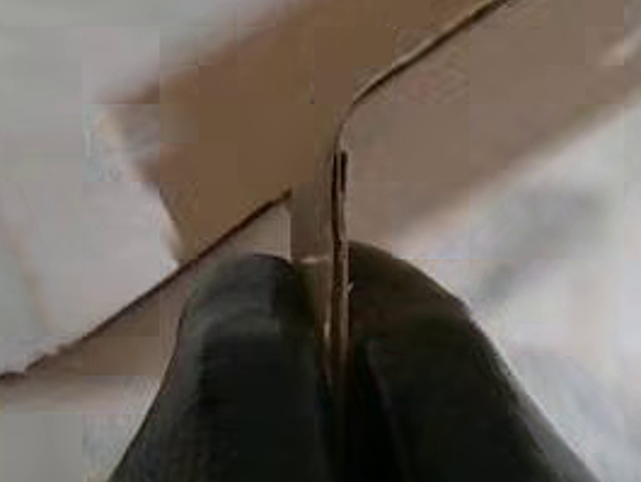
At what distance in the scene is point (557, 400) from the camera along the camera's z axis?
2.235ft

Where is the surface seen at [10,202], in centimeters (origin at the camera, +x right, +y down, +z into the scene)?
(-20.8, -2.5, 63.5)

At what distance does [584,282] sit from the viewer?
67.1 centimetres

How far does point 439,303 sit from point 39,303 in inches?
23.37

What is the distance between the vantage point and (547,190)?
66.0 centimetres

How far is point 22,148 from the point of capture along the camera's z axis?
2.079ft

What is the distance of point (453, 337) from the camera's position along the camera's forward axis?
76 mm

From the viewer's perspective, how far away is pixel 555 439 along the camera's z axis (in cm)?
7.2

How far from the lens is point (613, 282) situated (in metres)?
0.673

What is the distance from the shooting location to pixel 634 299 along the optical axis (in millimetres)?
676

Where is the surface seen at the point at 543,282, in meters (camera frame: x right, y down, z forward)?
(0.141, 0.027, 0.668)

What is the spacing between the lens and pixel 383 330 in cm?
7.6

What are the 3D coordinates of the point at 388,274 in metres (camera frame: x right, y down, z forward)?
(0.005, 0.003, 0.085)
